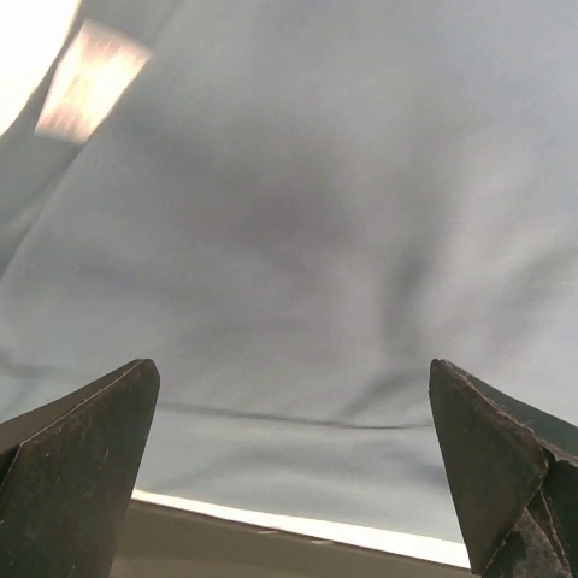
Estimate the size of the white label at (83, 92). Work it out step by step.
Real size ≈ 4.0 cm
Endpoints: (56, 137), (119, 34)
Size in the image = sqrt((119 - 56)^2 + (137 - 34)^2) = 121 px
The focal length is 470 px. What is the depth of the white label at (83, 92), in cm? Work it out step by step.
Depth = focal length * real size / size in the image = 470 * 4.0 / 121 = 15.5 cm
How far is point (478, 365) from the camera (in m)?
0.243
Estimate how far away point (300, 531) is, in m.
0.272
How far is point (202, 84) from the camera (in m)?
0.160
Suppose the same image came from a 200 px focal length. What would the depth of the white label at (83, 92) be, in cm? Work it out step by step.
Depth = focal length * real size / size in the image = 200 * 4.0 / 121 = 6.6 cm
